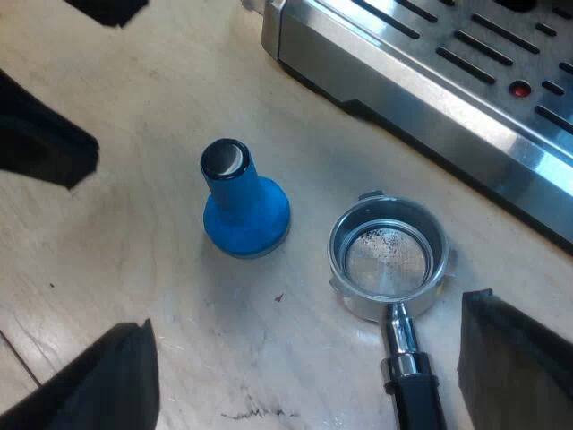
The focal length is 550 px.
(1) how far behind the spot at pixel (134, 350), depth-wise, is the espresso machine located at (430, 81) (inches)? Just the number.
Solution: 7.3
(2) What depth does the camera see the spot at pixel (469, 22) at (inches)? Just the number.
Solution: 11.9
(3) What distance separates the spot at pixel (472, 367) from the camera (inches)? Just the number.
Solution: 4.2
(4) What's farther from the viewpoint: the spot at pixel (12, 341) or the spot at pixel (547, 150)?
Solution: spot at pixel (12, 341)
